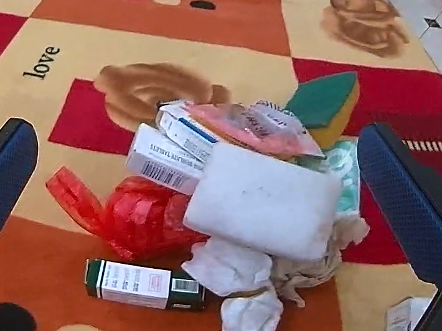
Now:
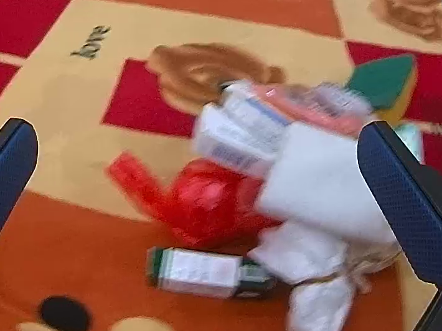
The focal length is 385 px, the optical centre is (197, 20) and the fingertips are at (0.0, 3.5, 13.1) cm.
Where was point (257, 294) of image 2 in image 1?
[189, 306]
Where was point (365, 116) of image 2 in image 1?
[298, 135]
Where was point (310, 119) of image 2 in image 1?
[239, 139]
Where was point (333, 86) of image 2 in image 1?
[269, 106]
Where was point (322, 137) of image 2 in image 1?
[249, 157]
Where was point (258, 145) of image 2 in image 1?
[188, 163]
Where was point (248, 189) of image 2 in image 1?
[177, 206]
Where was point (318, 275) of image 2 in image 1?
[244, 289]
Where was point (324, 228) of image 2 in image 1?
[250, 245]
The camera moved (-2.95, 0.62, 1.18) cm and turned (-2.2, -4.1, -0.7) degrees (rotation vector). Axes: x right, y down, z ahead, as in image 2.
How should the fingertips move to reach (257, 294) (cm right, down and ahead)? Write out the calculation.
Same point in image 1: (189, 306)
Lens distortion: too large to triangulate
Depth by eye: about 19.2 cm
Right of the camera: about 3.7 cm
Down from the camera: about 17.0 cm
Offset = (right, down, depth) - fingertips = (3.7, 17.0, 19.2) - (0.0, 3.5, 13.1) = (3.7, 13.5, 6.1) cm
Is that point where the fingertips would close? no
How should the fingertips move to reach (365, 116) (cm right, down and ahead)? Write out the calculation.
Same point in image 1: (298, 135)
Lens distortion: too large to triangulate
Depth by eye: about 26.1 cm
Right of the camera: about 12.4 cm
Down from the camera: about 7.1 cm
Offset = (right, down, depth) - fingertips = (12.4, 7.1, 26.1) - (0.0, 3.5, 13.1) = (12.4, 3.6, 13.0) cm
Is that point where the fingertips would close? no
